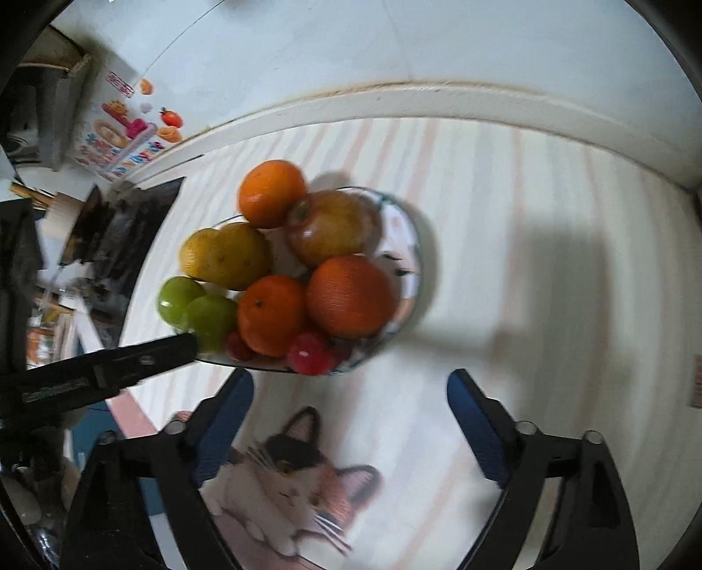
- Measure the straight-line distance from the point at (493, 456) to the point at (397, 219). Use mm. Leave out the unit.
= 172
- How far does the point at (325, 213) sit from the point at (364, 429)? Use mm. Leave out the unit.
= 157
- Range to the point at (234, 343)? Use mm. Leave out the unit.
= 202
